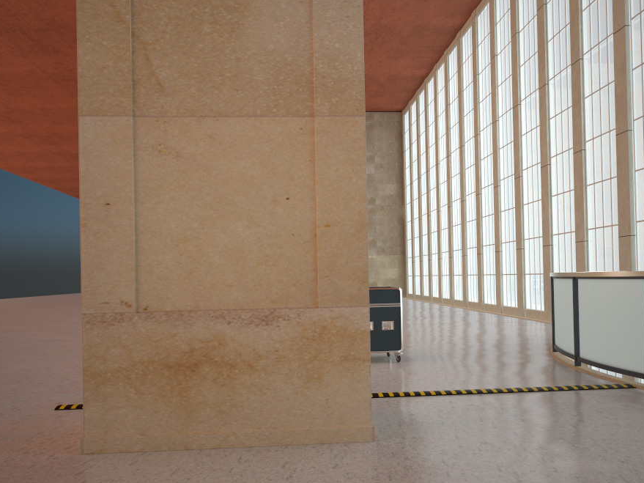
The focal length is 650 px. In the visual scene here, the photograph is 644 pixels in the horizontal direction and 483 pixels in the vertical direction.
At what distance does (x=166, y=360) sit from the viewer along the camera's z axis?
683 cm

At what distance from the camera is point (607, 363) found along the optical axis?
10592 mm

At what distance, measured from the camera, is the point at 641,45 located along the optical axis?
20.9m

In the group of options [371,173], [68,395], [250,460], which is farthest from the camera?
[371,173]

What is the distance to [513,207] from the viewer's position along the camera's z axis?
32.6 metres

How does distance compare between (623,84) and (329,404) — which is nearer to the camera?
(329,404)

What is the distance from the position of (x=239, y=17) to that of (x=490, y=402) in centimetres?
590

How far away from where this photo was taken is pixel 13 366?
45.9 feet

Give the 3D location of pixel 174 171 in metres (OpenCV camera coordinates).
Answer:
(-1.57, -0.74, 6.98)

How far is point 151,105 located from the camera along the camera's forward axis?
700cm

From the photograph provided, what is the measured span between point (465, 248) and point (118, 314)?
3597 centimetres

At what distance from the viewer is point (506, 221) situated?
33.7 metres

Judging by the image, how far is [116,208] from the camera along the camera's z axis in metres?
6.89

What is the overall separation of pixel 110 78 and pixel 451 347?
36.5 feet

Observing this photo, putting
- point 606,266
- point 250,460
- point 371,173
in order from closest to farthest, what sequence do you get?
point 250,460, point 606,266, point 371,173

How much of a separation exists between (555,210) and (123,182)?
2394 cm

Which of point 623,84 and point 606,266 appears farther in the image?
point 606,266

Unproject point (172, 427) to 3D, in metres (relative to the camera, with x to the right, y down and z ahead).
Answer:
(-1.57, 1.96, 6.79)

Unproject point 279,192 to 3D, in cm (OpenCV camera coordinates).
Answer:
(-46, -53, 703)

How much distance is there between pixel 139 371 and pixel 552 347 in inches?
399

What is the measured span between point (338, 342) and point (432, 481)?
1.91m

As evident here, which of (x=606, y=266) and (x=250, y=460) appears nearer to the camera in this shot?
(x=250, y=460)

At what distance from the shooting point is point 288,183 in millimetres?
7041
